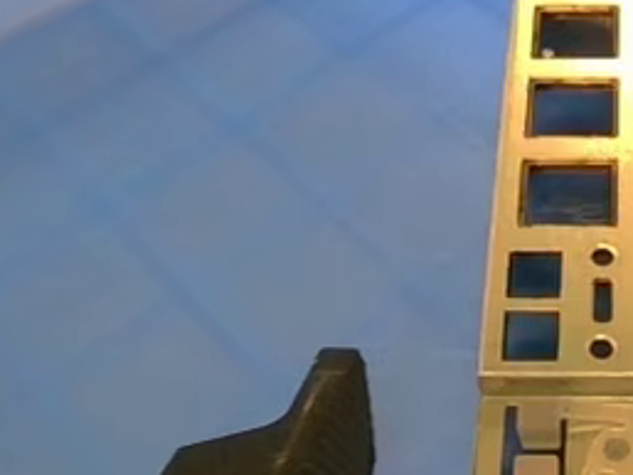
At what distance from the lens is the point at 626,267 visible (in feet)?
0.527

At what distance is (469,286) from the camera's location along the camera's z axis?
0.671 ft

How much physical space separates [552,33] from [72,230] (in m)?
0.104

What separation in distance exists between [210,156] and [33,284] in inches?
1.71

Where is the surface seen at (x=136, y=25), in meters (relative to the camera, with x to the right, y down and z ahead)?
(-0.039, -0.048, 0.274)

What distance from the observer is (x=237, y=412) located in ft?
0.652

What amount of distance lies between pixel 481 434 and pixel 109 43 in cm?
15.1

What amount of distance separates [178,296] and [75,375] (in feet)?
0.076

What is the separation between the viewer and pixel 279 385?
201mm

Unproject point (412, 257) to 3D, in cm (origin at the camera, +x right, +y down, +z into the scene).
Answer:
(1.9, 0.4, 21.2)

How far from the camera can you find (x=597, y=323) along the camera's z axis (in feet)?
0.512

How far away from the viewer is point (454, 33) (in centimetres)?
25.0

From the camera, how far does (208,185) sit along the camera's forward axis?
0.236 m

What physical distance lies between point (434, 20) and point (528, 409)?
0.124 meters

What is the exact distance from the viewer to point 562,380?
0.152 m

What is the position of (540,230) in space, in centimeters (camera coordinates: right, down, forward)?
(3.5, -0.1, 16.9)

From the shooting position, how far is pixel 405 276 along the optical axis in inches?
8.23
